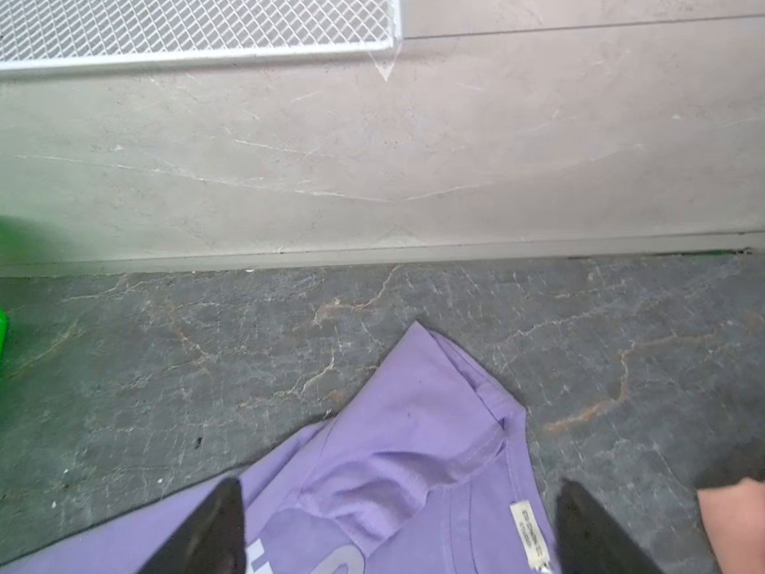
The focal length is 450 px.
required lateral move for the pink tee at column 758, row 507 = right
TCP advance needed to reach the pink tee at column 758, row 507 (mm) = 136
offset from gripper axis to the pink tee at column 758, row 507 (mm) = right: 252; down: 205
